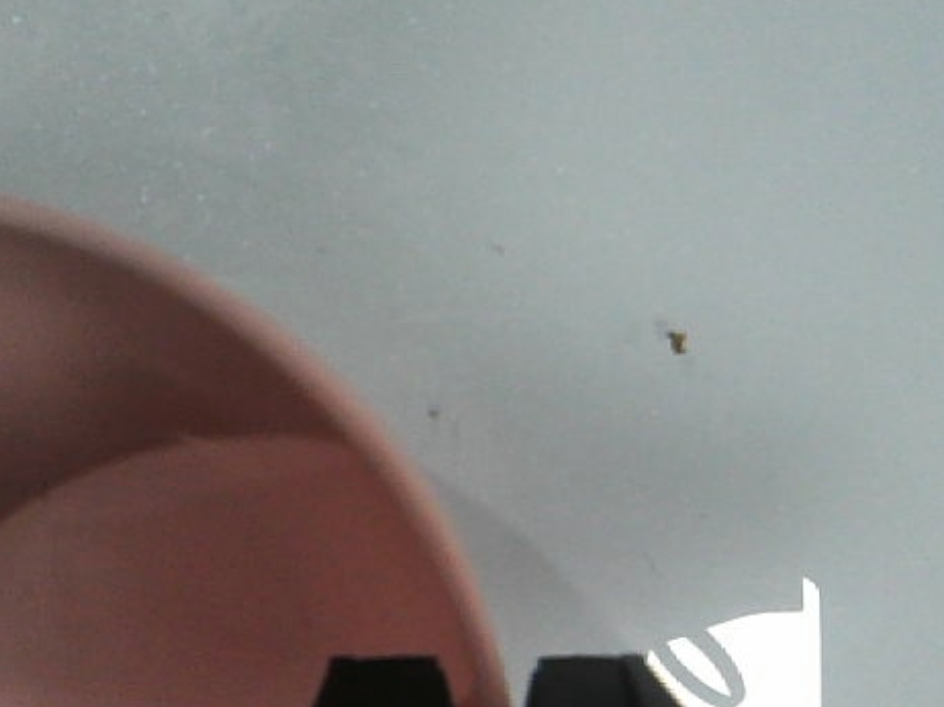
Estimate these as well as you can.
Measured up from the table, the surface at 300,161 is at 0mm.
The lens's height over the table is 166mm.
